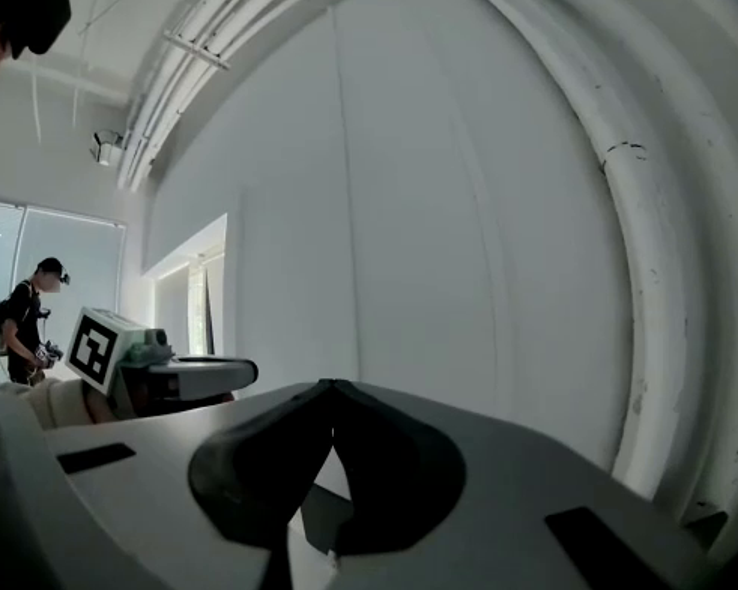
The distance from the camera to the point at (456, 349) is 0.407 m.
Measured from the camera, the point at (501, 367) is 0.372 m away.
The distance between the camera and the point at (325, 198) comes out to 0.537 m.
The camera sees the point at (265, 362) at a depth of 0.637 m.
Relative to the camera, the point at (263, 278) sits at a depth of 0.644 m.
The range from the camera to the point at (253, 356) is 0.664 m.
